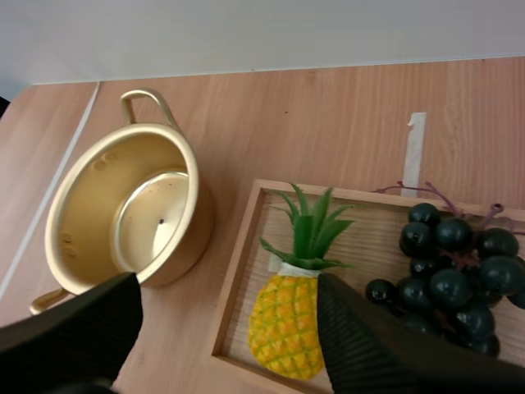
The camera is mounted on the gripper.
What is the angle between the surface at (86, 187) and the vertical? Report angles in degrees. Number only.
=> 8
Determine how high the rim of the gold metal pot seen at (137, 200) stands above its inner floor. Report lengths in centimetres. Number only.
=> 7.2
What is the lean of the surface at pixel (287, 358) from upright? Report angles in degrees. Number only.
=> 65
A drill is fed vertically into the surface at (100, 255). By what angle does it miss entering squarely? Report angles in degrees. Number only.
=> 79
